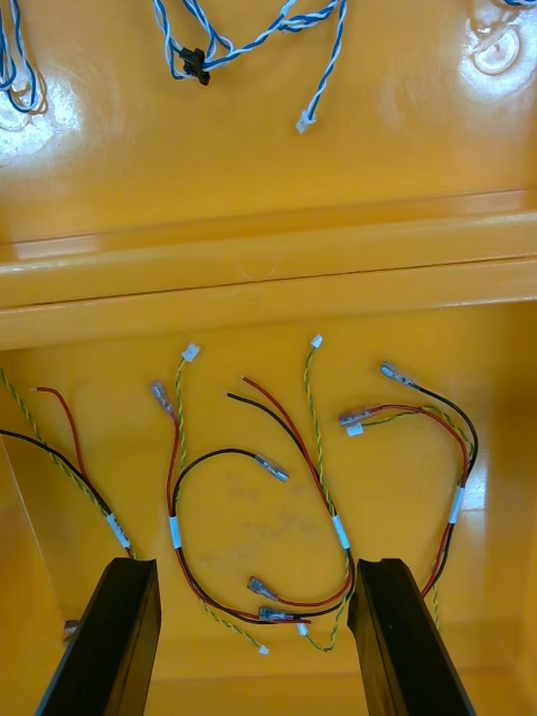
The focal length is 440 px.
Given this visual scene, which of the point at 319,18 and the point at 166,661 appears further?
the point at 166,661

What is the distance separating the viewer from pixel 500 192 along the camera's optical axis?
19.7 cm

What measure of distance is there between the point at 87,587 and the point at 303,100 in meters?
0.303

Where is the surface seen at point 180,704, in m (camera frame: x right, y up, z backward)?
(-0.053, -0.237, -0.298)

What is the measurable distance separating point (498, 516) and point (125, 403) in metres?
0.222

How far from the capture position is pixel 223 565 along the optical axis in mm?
271

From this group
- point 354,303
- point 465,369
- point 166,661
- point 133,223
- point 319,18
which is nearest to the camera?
point 354,303

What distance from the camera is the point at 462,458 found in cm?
24.2

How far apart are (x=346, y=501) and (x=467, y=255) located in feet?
0.526

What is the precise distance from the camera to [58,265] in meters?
0.149

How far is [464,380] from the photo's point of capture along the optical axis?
0.743 feet

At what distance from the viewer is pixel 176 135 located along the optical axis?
191 millimetres

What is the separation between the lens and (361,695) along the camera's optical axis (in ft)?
0.957

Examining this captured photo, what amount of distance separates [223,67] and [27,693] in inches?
13.55

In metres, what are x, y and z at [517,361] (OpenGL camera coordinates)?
(0.131, -0.002, -0.222)

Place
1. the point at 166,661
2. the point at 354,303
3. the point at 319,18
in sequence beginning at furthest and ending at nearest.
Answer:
1. the point at 166,661
2. the point at 319,18
3. the point at 354,303

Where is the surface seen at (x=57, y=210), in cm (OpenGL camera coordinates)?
(-9.3, 6.8, -20.3)

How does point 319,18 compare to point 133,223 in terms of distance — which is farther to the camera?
point 133,223

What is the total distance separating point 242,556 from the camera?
269 millimetres

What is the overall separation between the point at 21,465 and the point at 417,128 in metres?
0.268

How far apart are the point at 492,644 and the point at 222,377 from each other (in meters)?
0.258

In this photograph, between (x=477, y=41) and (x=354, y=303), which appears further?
(x=477, y=41)

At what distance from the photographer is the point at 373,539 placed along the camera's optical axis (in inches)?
10.32
